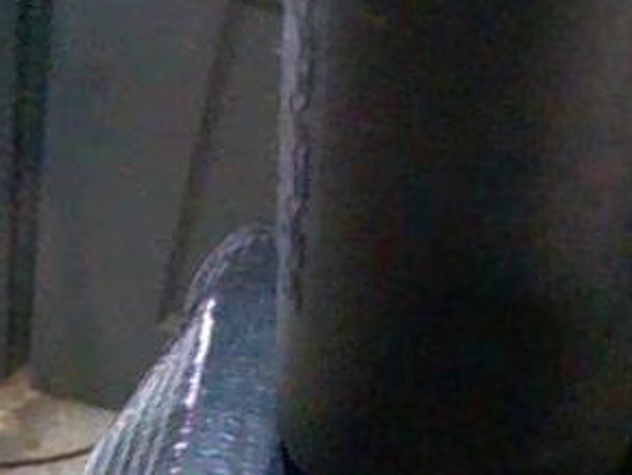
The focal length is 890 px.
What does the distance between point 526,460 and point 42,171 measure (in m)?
0.70

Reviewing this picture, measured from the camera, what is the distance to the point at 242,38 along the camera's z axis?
586 mm

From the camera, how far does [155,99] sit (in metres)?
0.64

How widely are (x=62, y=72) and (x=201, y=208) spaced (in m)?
0.15

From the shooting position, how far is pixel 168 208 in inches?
28.18

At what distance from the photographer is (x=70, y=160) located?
69.9 centimetres

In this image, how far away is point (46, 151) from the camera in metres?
0.69

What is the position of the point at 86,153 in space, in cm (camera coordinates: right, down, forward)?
(-18.0, -6.6, 69.0)

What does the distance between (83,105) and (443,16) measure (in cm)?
63.4

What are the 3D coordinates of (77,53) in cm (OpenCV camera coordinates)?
(-16.9, -13.1, 62.1)

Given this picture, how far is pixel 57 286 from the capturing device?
0.81 m

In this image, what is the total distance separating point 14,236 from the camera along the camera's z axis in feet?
2.54

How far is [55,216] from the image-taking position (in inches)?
29.35

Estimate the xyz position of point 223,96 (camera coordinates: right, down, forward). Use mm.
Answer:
(-66, -101, 625)

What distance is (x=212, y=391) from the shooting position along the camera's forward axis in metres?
0.06
